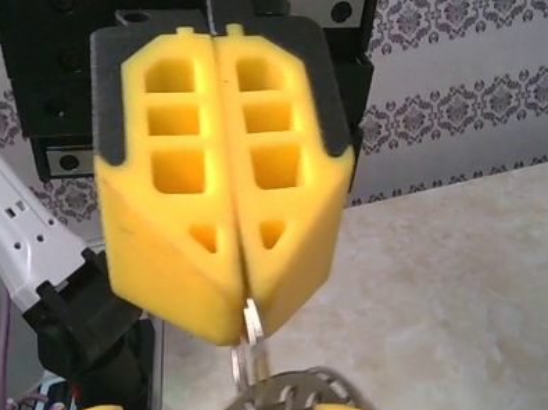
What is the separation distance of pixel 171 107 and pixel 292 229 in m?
0.035

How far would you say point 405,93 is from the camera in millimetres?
746

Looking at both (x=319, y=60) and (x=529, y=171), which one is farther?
(x=529, y=171)

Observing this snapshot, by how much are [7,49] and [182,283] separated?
81 mm

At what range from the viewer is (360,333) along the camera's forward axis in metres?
0.529

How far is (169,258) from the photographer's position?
96 millimetres

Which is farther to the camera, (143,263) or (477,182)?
(477,182)

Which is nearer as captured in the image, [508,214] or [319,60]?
[319,60]

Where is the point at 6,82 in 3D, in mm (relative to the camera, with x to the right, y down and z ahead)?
(-328, -151, 643)

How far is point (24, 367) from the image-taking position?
557 millimetres

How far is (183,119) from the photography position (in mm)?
109

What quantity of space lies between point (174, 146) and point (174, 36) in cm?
2.9

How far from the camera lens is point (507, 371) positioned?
0.464 metres

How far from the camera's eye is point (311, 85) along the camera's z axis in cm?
11.7

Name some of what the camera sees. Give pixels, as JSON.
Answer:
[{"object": "keyring", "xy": [253, 334]}]

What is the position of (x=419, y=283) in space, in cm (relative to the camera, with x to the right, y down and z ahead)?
(14.9, 8.1, 57.9)

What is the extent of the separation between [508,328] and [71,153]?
1.490ft

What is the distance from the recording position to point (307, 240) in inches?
3.93
